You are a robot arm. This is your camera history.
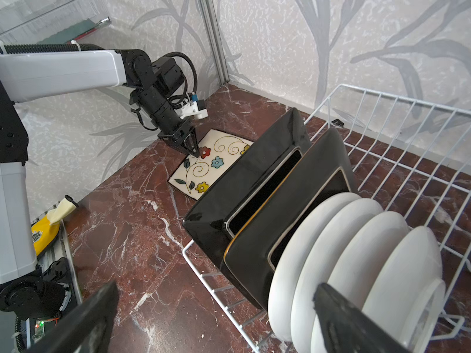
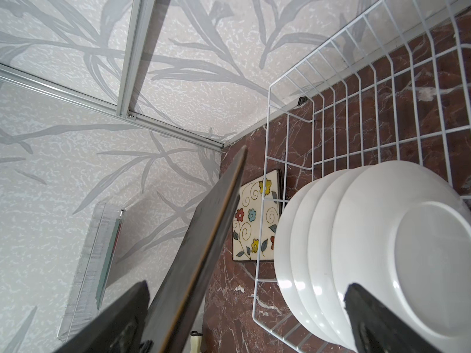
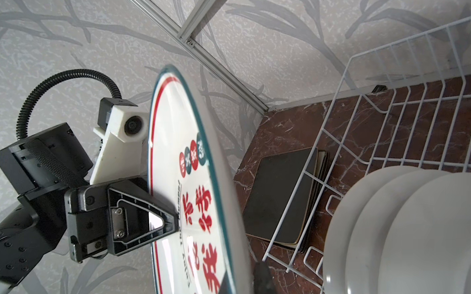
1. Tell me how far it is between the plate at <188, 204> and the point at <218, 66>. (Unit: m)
0.72 meters.
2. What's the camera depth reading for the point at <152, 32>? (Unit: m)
0.73 meters.
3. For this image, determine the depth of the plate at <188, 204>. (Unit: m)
0.16 meters.
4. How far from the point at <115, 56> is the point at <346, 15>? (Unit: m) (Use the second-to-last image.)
0.52 meters.
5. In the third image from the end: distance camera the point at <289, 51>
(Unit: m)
0.55 meters.
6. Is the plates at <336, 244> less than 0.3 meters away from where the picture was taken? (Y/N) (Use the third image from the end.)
Y.
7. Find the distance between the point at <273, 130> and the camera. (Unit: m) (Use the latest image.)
0.76 meters.
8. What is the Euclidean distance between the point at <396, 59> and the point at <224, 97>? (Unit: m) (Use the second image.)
0.42 meters.
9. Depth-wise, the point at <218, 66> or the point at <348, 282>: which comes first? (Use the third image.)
The point at <348, 282>.
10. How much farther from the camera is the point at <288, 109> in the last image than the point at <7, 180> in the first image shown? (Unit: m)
0.49 meters.
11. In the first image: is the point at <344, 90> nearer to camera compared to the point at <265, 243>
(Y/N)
N.
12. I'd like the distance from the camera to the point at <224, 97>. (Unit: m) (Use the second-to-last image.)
0.61 meters.
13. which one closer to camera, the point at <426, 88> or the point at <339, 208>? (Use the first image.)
The point at <339, 208>.
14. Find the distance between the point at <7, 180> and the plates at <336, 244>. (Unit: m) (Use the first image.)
0.44 meters.
